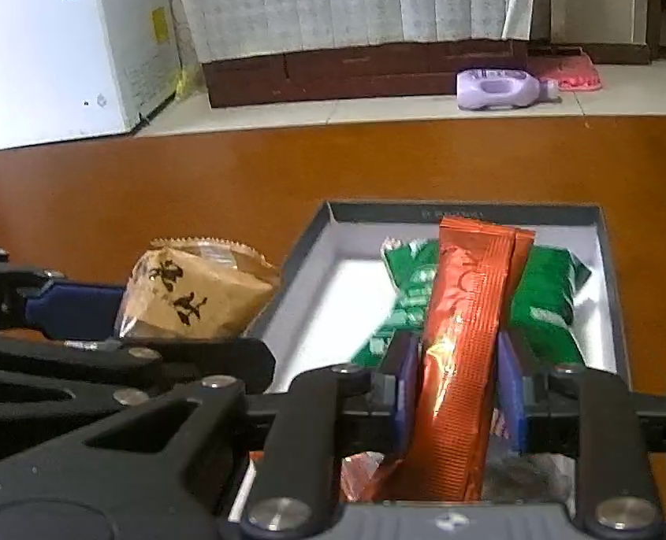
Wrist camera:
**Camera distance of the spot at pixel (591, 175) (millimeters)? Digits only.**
494

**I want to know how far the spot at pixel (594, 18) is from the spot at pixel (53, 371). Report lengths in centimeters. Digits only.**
262.4

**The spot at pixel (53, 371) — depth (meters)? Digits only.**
0.140

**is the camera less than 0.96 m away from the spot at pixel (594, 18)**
No

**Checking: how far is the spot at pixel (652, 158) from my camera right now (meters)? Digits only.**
0.504

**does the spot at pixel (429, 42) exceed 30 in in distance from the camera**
Yes

